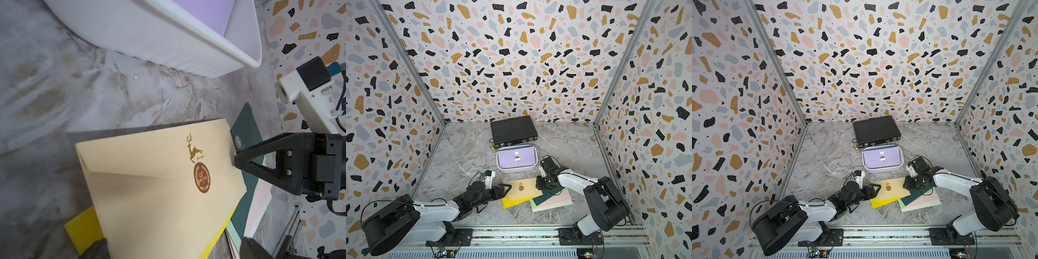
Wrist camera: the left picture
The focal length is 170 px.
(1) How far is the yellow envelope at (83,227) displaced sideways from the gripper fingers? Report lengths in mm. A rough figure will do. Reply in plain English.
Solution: The arm's lateral step to align the jaws with the yellow envelope at (83,227) is 53 millimeters left.
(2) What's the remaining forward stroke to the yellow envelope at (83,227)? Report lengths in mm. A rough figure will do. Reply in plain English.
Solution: The fingertips would come level with the yellow envelope at (83,227) after a forward move of 9 millimeters.
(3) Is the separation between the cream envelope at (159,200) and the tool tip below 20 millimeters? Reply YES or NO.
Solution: NO
